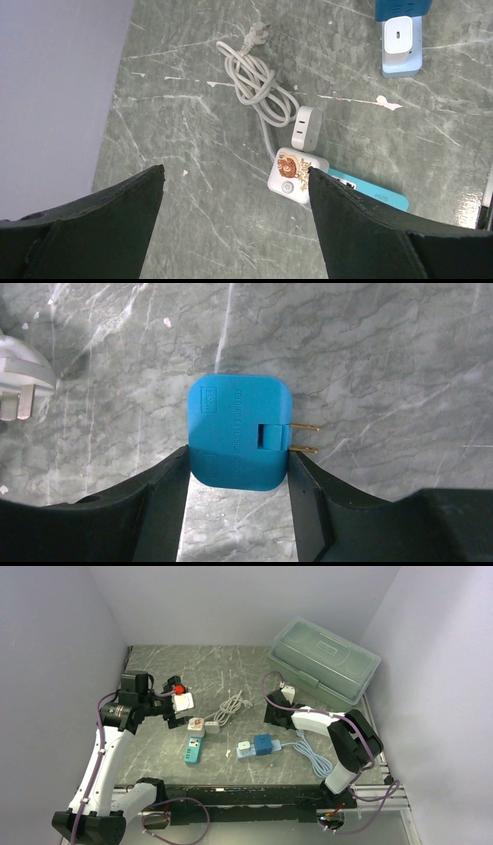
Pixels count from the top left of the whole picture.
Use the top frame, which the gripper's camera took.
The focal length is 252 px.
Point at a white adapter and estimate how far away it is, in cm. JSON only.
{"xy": [307, 128], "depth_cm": 30.5}
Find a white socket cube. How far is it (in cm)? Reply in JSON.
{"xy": [296, 175], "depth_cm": 29.8}
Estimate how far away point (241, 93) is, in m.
0.429
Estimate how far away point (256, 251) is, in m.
0.407
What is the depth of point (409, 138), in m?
0.329
